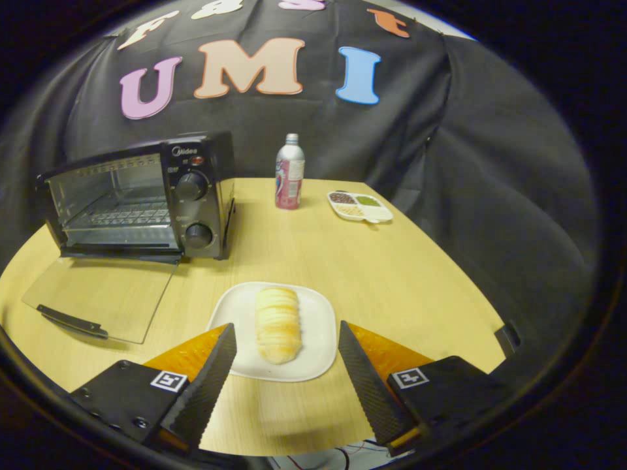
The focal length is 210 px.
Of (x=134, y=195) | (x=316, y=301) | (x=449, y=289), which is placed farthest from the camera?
(x=134, y=195)

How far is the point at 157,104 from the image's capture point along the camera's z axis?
1.494 feet

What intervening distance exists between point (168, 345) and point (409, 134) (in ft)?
3.208

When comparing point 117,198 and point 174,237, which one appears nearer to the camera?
point 174,237

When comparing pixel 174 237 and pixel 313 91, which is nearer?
pixel 174 237

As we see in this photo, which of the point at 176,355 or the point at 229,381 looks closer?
the point at 176,355

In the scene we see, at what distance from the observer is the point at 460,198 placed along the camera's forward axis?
675 millimetres

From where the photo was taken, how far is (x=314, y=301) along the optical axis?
261 mm

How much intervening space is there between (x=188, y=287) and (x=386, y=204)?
0.566 meters

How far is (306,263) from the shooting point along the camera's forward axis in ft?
1.124

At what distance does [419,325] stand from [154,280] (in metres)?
0.386

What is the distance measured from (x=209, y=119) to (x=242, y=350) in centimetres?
74.7

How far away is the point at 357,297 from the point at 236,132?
67.1cm

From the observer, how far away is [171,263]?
0.261 meters

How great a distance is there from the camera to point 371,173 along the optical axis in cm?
78.9

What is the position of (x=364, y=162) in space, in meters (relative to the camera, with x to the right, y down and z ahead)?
(0.196, -0.311, 0.752)

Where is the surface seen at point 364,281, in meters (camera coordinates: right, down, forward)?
(0.080, 0.081, 0.321)

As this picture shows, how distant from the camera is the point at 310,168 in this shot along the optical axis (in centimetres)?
73.8

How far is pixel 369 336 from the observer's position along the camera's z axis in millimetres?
120

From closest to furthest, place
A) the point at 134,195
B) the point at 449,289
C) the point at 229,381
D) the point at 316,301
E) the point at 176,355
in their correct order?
the point at 176,355 → the point at 229,381 → the point at 316,301 → the point at 449,289 → the point at 134,195

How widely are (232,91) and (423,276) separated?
0.787m

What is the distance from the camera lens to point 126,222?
0.260 m

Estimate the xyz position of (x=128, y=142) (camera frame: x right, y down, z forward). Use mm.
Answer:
(-692, -429, 508)
